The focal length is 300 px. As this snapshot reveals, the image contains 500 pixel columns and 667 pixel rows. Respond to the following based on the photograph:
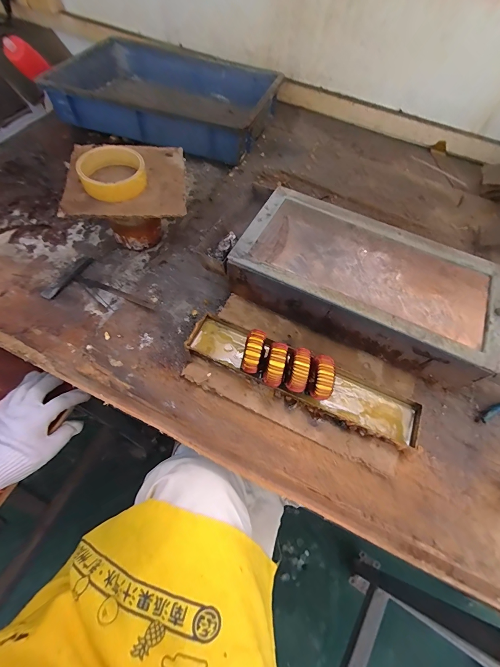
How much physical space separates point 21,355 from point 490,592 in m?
0.63

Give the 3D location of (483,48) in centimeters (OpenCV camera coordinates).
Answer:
(44.0, -53.9, 57.5)

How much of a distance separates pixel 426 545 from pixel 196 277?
44.1 centimetres

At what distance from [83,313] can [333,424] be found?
1.277 feet

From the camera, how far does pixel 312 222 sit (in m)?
0.43

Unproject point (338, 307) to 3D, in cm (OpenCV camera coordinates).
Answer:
(10.4, -3.1, 35.8)

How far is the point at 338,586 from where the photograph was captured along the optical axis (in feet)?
3.04

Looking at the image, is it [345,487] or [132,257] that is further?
[132,257]

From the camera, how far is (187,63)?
0.70 metres

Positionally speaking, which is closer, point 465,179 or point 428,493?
point 428,493

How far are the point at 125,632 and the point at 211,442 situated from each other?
201 mm

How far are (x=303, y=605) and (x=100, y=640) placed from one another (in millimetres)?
867

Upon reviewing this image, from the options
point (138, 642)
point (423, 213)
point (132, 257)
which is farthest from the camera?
point (423, 213)

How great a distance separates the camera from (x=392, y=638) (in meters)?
0.95

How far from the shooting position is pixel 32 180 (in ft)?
1.92

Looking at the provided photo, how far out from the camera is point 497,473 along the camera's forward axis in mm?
360

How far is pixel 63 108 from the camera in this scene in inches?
24.15

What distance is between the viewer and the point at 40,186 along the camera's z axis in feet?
1.90

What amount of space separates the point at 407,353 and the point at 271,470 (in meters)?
0.21

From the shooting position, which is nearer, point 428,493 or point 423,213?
point 428,493

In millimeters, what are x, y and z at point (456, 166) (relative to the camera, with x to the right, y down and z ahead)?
(470, -380, 692)

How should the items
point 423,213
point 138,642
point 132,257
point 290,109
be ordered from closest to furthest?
point 138,642 < point 132,257 < point 423,213 < point 290,109

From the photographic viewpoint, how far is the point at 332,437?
14.36 inches
